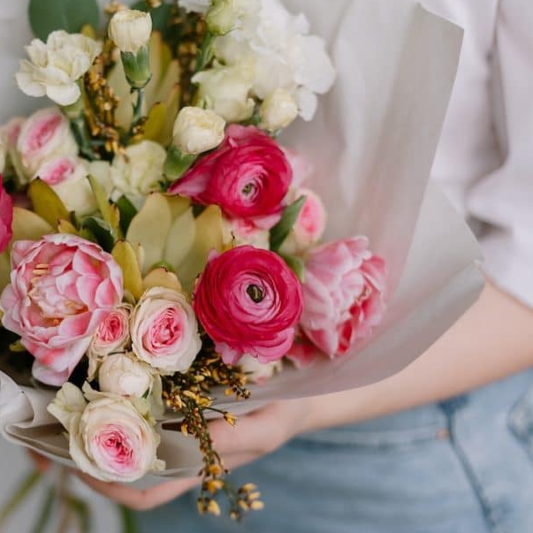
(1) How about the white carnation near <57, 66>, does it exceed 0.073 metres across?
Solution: no
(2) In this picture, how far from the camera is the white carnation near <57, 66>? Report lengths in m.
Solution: 0.560 metres
